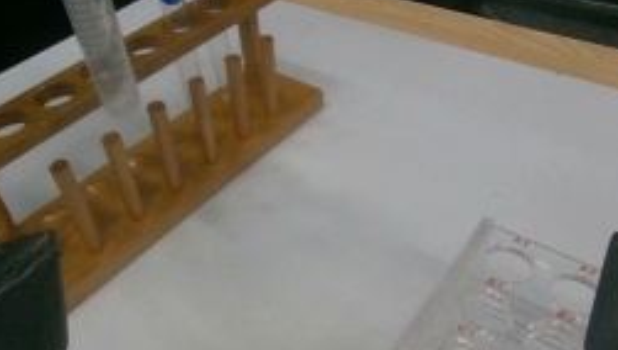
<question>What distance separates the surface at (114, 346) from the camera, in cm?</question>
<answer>About 25.5 centimeters.</answer>
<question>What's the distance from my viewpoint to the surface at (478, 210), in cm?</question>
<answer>About 31.8 centimeters.</answer>
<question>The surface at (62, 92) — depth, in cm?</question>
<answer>About 28.2 centimeters.</answer>
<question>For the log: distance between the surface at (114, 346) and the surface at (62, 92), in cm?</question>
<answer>About 13.7 centimeters.</answer>
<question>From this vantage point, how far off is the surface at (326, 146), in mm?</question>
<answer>About 368 millimeters.</answer>
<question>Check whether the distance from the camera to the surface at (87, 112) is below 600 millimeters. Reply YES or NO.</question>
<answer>YES.</answer>
